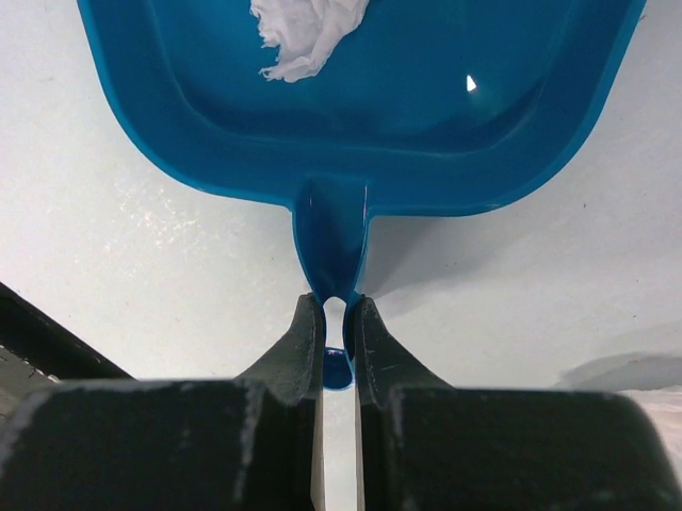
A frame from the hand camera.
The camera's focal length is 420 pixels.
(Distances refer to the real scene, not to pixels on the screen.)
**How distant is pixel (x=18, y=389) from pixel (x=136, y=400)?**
I'd say 26.2 centimeters.

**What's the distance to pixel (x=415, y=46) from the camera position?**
About 10.7 centimeters.

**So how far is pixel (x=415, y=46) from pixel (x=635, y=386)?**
Looks like 15.2 centimeters.

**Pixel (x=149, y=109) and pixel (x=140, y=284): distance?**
Straight line: 8.6 centimeters.

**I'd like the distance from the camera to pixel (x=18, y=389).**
The depth is 22.9 centimeters.

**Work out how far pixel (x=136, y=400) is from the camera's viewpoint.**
Roughly 3.4 centimeters from the viewpoint.

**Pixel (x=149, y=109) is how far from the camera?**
The depth is 11.1 centimeters.

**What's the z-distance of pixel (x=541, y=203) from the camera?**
Looks like 12.4 centimeters.

